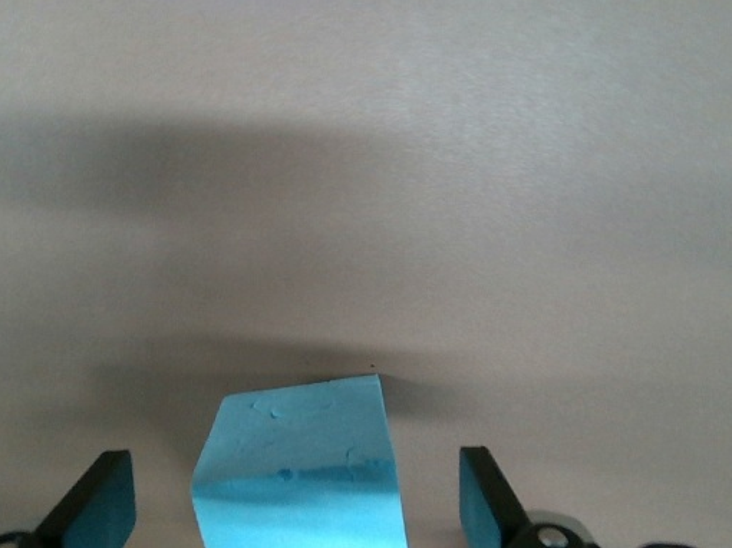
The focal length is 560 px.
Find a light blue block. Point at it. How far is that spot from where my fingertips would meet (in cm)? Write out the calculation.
Where the fingertips would meet: at (296, 455), depth: about 16.4 cm
Light blue block: at (296, 494), depth: about 15.5 cm
Ahead = object depth - fingertip depth = 15.5 - 16.4 = -0.9 cm
Right of the fingertips: about 0.0 cm
Down from the fingertips: about 0.8 cm
Distance = sqrt(ahead^2 + right^2 + down^2) = sqrt((-0.9)^2 + 0.0^2 + 0.8^2) = 1.2 cm
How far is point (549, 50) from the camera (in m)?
0.19
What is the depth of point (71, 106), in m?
0.19
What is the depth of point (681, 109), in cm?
19.0
